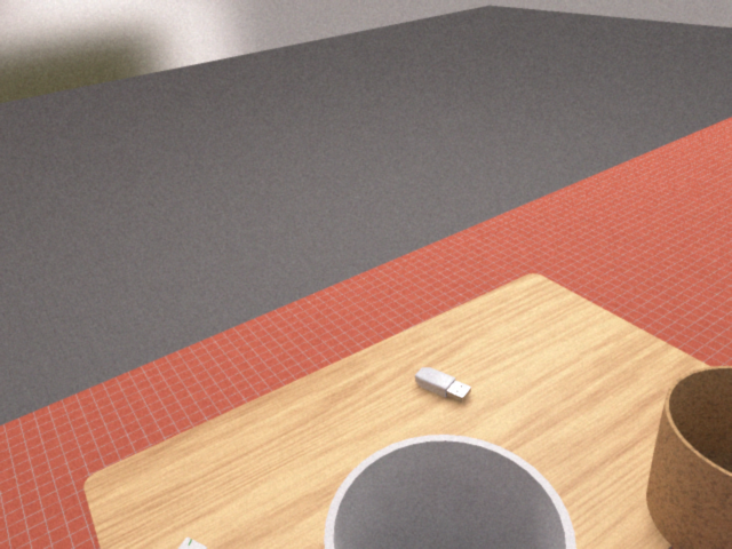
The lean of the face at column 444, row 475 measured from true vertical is 0 degrees.
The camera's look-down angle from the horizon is 31 degrees.
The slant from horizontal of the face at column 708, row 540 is 88 degrees.
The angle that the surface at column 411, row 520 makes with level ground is 90 degrees.
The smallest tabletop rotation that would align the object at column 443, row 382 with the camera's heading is 50 degrees.
